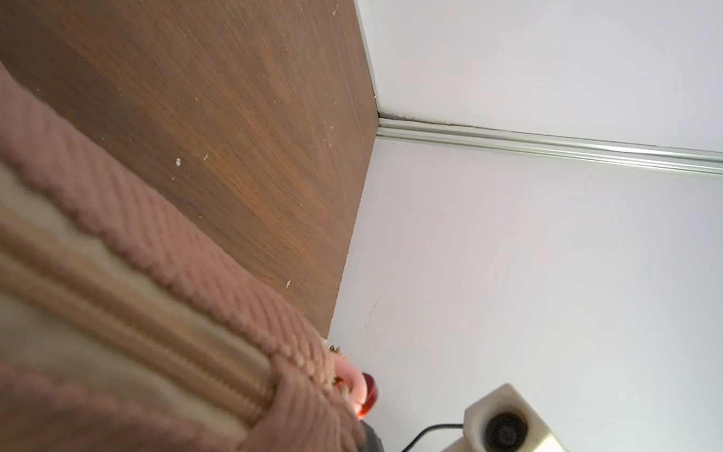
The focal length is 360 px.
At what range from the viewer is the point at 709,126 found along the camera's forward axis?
592 millimetres

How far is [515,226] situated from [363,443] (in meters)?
0.68

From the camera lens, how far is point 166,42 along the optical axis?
21.6cm

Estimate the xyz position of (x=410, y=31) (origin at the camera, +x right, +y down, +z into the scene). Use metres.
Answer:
(0.074, -0.279, 0.561)

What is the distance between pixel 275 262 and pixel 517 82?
1.582 ft

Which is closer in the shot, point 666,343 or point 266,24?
point 266,24

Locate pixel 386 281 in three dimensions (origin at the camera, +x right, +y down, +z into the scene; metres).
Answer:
(0.047, 0.103, 0.708)

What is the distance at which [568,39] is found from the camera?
19.97 inches

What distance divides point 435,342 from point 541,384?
0.18 m

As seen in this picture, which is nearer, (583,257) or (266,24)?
(266,24)

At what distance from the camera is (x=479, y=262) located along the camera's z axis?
68.8 cm

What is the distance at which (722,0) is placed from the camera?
41.7 centimetres

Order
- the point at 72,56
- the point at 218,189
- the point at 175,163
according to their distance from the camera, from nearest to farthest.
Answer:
1. the point at 72,56
2. the point at 175,163
3. the point at 218,189

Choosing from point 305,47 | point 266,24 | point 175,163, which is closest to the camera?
point 175,163

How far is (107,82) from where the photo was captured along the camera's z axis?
18.0 cm

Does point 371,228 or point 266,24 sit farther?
point 371,228

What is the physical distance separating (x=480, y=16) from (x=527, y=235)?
369 millimetres

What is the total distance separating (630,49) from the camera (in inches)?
19.65

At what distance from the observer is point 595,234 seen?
2.185 feet

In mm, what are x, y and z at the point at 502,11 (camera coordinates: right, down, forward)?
(187, -268, 493)

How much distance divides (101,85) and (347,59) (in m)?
0.43

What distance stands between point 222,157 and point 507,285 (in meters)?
0.56

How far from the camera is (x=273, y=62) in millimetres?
346
